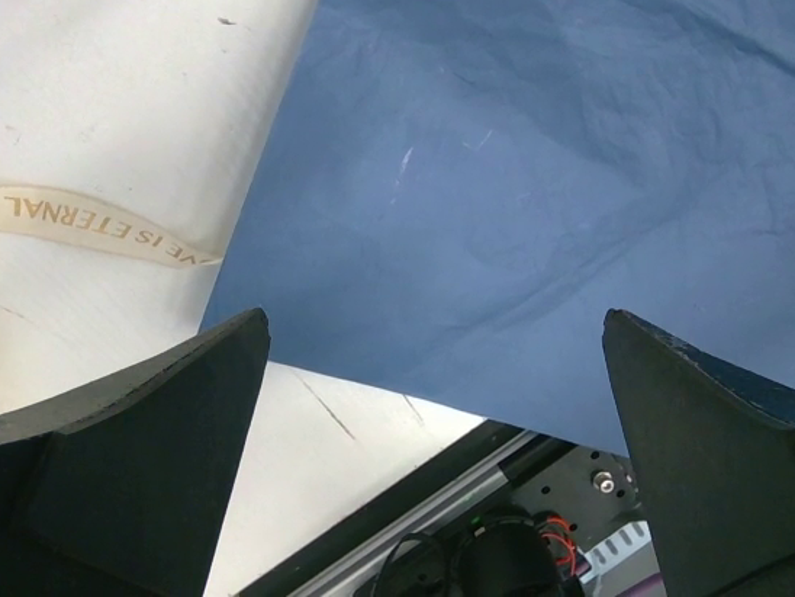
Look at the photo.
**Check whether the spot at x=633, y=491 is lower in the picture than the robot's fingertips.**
yes

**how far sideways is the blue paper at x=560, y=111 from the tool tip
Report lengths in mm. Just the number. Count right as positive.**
+68

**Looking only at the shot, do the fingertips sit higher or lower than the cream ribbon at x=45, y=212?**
lower

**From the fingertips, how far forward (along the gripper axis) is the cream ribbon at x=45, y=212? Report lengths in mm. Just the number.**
111

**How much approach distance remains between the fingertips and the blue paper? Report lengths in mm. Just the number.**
180

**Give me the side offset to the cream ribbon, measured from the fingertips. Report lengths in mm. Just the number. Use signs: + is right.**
-192

